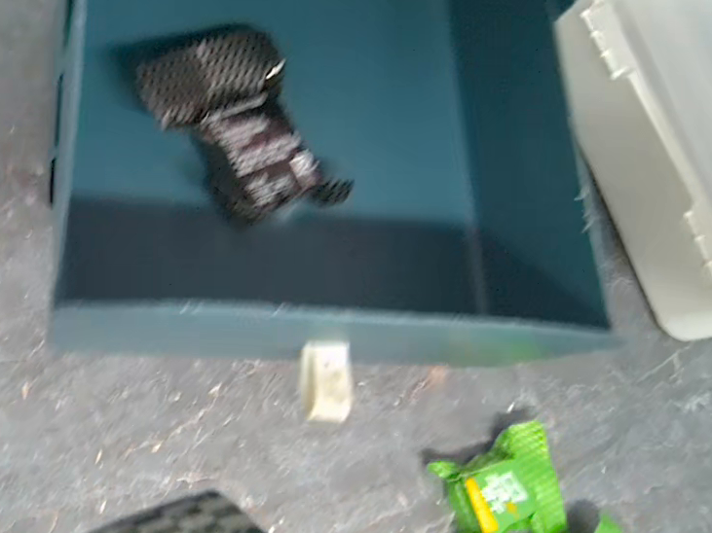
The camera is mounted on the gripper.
please estimate depth for the point at (560, 396)
In inches, please. Round it. Leave out the unit.
20
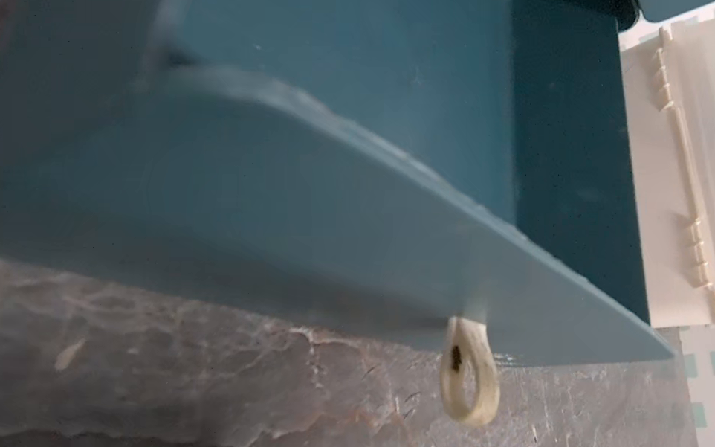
please estimate depth for the point at (540, 373)
In inches, please. Round it. Leave out the unit.
9
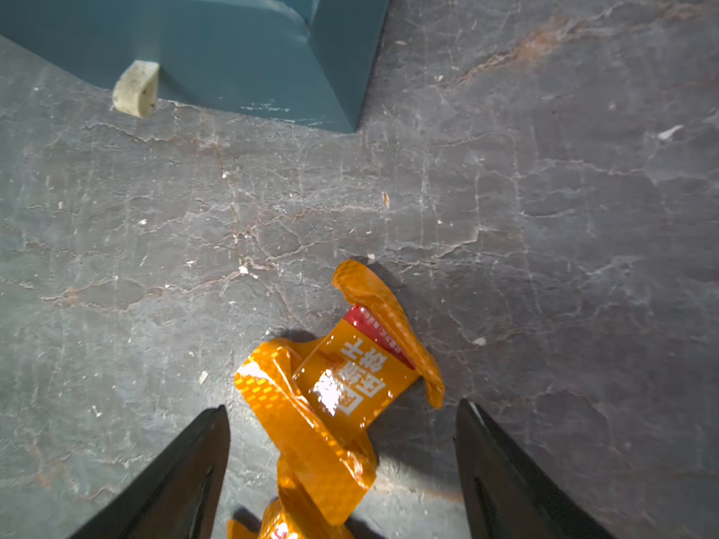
please estimate depth for the point at (447, 220)
In inches, please. Round it. Leave out the unit.
5
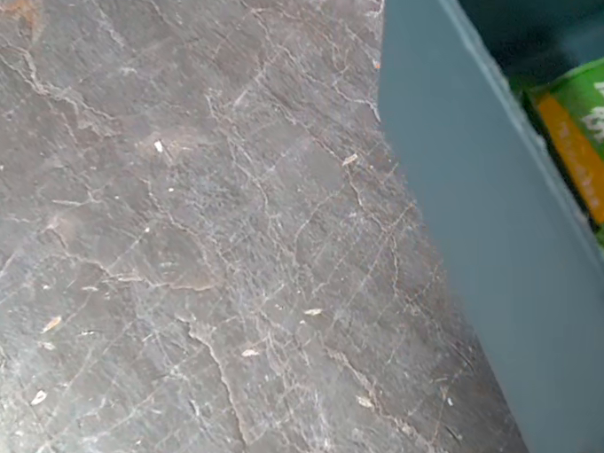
please estimate depth for the point at (144, 188)
In inches, please. Round it. Leave out the unit.
9
